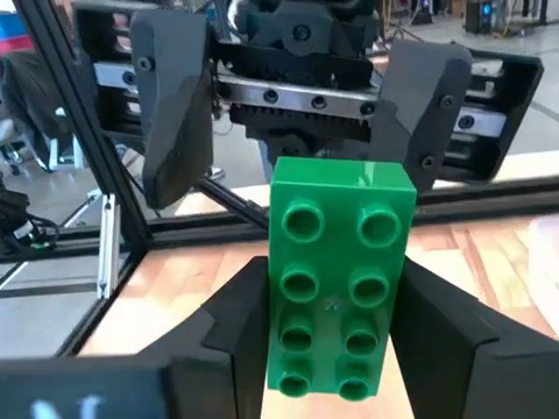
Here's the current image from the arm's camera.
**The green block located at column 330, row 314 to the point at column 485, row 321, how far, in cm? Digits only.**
3.5

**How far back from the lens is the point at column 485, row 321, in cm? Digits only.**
6.5

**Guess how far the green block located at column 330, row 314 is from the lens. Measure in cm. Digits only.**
9.0

